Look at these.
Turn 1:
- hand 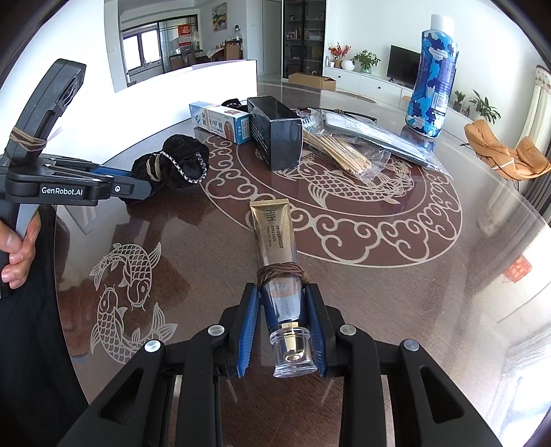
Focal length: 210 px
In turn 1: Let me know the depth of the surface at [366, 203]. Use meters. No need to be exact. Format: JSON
{"answer_m": 0.20}
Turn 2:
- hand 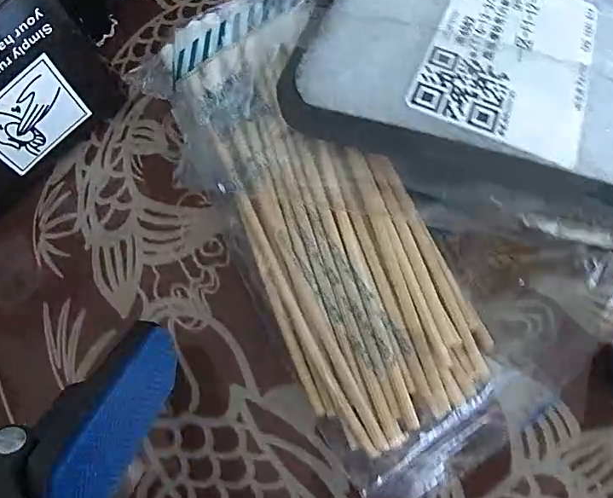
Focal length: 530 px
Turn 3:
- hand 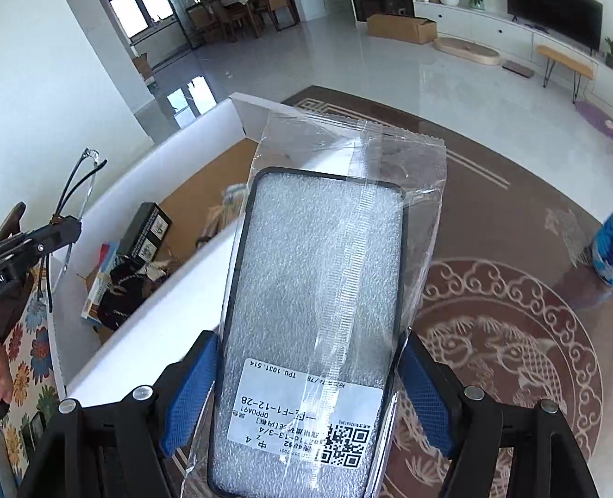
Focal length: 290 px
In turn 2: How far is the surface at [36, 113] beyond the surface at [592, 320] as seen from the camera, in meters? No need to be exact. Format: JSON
{"answer_m": 0.03}
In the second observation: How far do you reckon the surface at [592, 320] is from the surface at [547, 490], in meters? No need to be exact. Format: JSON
{"answer_m": 0.04}
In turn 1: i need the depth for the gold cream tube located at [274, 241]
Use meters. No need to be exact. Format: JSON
{"answer_m": 0.14}
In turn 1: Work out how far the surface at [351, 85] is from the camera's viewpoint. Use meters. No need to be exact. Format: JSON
{"answer_m": 2.62}
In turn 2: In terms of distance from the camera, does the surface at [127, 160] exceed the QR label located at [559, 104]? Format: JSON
{"answer": true}
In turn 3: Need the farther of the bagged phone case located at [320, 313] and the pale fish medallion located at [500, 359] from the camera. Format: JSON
{"answer": "pale fish medallion"}
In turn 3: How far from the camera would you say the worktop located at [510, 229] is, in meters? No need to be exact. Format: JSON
{"answer_m": 0.32}
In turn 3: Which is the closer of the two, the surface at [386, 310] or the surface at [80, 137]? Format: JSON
{"answer": "surface at [386, 310]"}
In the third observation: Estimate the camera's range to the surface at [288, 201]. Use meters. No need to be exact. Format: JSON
{"answer_m": 0.14}
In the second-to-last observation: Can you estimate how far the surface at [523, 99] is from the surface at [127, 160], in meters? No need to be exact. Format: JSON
{"answer_m": 0.12}
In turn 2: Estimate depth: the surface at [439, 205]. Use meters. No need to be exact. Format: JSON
{"answer_m": 0.11}
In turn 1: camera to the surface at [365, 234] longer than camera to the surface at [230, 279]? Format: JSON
{"answer": true}
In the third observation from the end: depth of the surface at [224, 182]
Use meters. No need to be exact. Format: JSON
{"answer_m": 0.22}
